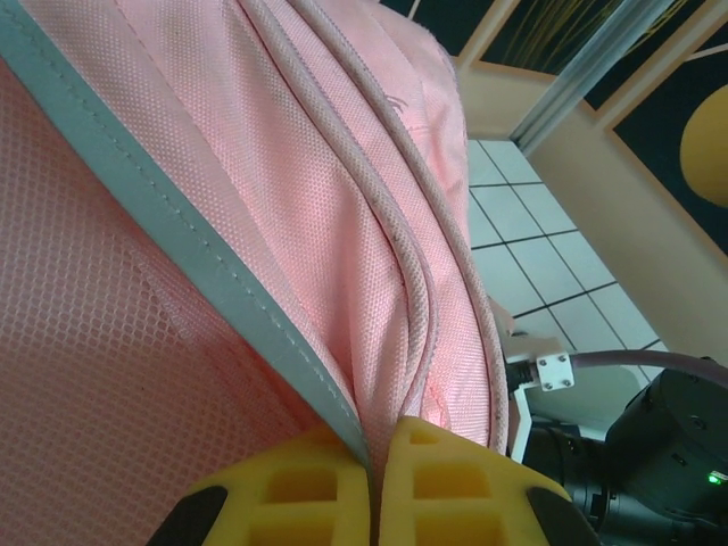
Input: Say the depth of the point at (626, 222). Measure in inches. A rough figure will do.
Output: Estimated at 29in.
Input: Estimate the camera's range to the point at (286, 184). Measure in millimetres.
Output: About 97mm from the camera.
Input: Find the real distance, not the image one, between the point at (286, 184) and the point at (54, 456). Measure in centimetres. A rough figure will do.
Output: ~8cm
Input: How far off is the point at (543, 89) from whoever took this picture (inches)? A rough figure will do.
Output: Looks like 30in.
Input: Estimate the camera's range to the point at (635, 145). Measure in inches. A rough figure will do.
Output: 28in, roughly.
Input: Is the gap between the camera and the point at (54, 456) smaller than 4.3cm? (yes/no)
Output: no
